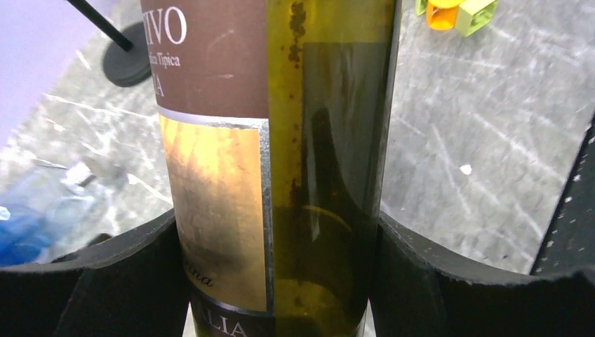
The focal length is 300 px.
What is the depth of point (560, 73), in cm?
28.6
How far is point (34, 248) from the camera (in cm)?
36.6
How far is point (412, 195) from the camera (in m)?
0.286
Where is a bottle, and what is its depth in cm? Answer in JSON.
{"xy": [273, 69], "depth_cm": 6.6}
